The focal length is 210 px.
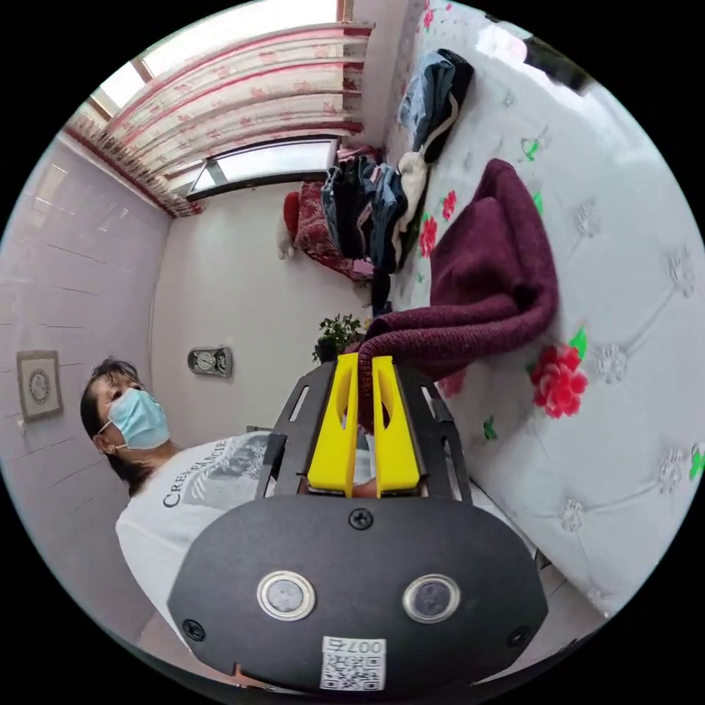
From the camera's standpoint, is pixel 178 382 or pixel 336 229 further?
pixel 178 382

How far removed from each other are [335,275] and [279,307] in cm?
70.1

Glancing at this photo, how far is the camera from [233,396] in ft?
7.442

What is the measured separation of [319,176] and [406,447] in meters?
2.275

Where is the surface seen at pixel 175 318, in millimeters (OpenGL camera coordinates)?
(-2325, 545, -2184)

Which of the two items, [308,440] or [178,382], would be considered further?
[178,382]

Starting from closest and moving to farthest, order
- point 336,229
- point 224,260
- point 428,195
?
point 428,195 → point 336,229 → point 224,260

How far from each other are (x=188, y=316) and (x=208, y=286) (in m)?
0.477

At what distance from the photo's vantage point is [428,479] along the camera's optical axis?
0.058 metres

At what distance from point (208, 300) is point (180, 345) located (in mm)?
740

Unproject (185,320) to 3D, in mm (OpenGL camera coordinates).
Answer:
(-2136, 501, -2190)

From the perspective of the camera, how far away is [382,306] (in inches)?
59.45

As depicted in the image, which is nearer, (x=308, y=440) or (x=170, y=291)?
(x=308, y=440)

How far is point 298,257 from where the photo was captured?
209.5cm

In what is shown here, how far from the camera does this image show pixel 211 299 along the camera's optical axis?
7.102 ft

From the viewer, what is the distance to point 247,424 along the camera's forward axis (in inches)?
89.99

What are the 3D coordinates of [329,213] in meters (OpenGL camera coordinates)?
(-0.094, 0.700, -0.854)

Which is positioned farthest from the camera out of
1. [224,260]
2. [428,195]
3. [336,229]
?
[224,260]

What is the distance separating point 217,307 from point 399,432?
107.22 inches

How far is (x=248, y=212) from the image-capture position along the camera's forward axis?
2014mm

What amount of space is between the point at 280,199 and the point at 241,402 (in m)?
2.506

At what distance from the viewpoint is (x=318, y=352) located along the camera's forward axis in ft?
5.578

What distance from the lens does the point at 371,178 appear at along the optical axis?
27.63 inches
